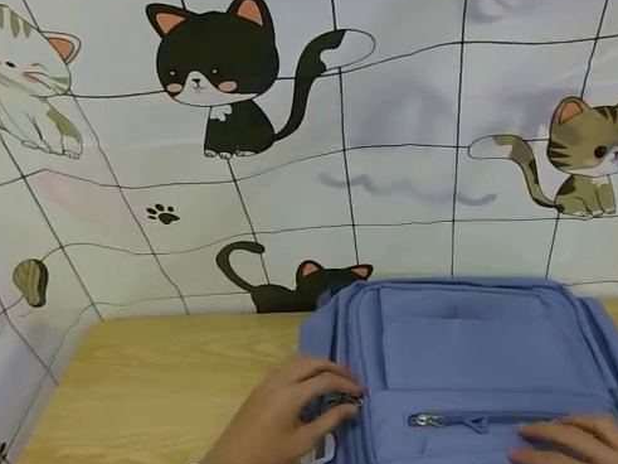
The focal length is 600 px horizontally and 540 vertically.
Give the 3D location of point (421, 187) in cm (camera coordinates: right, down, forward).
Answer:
(12.6, -5.5, 65.8)

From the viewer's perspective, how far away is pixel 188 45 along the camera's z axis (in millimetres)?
508

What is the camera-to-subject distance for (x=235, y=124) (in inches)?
22.28

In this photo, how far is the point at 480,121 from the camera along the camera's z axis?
0.588m

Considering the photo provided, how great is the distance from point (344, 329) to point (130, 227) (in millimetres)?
266

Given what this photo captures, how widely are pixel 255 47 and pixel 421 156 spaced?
0.714ft

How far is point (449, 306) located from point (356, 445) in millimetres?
184

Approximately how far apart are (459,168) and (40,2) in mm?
416

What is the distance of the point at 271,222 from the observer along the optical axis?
0.706 m

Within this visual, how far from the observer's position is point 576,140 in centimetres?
59.3

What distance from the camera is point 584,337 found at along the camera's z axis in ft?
2.030

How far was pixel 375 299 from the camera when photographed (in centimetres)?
66.0

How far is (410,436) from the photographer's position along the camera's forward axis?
511 mm

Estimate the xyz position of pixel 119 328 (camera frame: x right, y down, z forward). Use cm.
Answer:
(-25.0, 14.2, 81.9)

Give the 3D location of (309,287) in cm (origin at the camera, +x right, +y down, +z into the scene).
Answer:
(0.1, 8.0, 77.8)

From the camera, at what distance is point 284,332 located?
805 mm

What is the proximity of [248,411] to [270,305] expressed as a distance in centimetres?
30.1
